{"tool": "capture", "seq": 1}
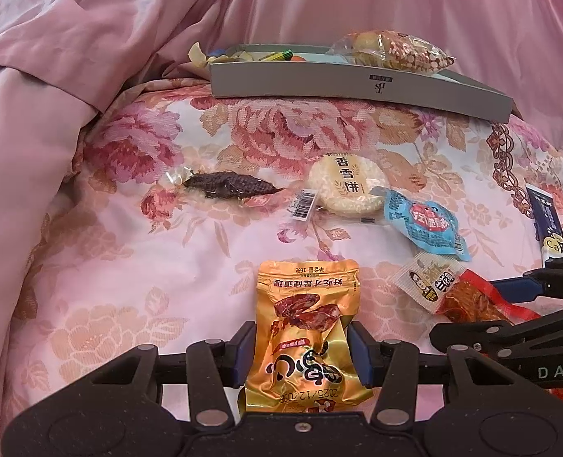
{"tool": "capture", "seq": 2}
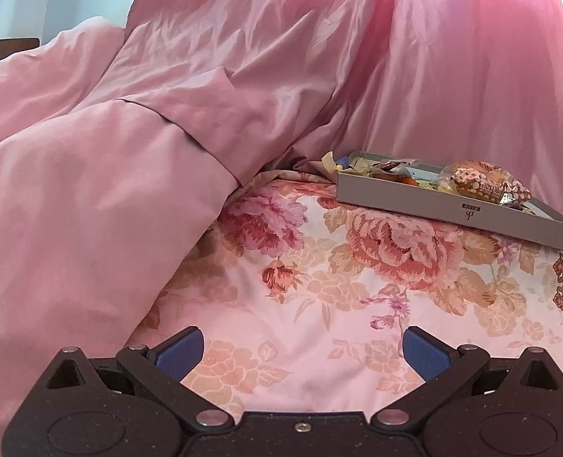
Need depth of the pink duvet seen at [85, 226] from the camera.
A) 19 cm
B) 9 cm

A)

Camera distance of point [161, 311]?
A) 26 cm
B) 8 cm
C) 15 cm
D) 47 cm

A)

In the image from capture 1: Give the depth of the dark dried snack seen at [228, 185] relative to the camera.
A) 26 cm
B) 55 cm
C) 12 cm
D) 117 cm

A)

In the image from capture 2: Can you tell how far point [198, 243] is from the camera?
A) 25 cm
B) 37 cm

B)

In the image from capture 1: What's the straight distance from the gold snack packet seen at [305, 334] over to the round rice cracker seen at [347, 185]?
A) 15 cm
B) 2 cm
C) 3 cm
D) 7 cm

A)

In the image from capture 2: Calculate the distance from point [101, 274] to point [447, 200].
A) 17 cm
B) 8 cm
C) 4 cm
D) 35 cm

D)

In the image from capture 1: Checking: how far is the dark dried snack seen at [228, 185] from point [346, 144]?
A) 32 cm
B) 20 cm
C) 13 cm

C)

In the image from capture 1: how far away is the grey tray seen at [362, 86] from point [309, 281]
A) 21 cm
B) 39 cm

A)

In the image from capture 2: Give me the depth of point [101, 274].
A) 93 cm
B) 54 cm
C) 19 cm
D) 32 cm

C)

